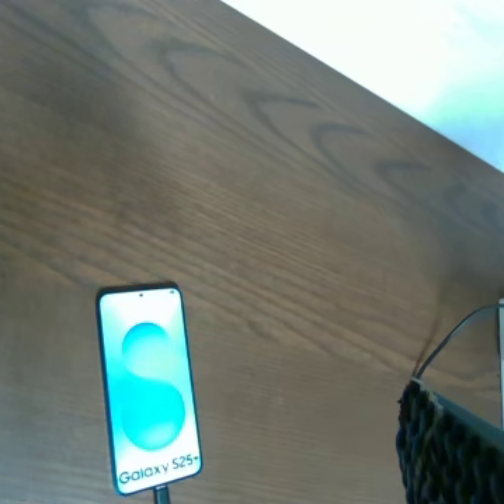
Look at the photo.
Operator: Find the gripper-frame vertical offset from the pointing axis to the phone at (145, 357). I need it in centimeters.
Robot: 16.9cm down
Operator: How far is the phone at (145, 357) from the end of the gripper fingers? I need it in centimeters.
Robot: 28.6cm
